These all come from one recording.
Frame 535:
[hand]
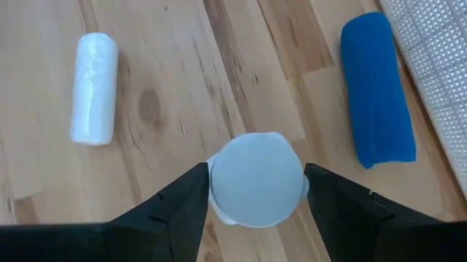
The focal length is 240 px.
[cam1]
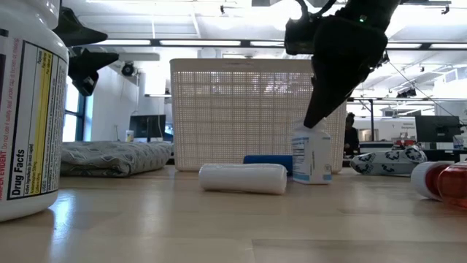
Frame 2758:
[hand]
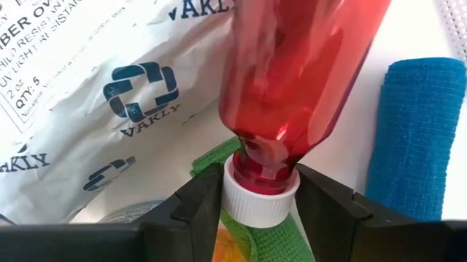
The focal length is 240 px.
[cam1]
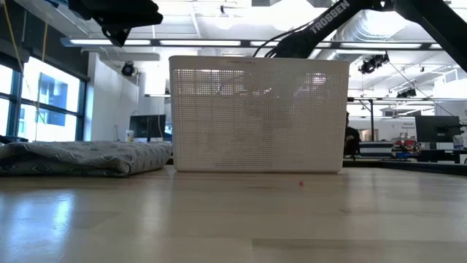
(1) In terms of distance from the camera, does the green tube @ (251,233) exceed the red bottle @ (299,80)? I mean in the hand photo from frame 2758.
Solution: yes
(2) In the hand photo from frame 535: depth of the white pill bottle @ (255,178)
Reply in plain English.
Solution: Estimated at 92mm.
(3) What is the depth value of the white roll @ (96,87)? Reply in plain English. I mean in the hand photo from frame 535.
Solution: 161mm.
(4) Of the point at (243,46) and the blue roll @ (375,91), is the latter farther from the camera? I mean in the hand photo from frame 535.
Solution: no
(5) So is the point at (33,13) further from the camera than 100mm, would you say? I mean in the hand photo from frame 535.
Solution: yes
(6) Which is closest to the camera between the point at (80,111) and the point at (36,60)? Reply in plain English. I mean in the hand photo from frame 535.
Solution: Should be the point at (80,111).
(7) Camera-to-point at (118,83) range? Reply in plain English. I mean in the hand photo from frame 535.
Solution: I'd say 184mm.
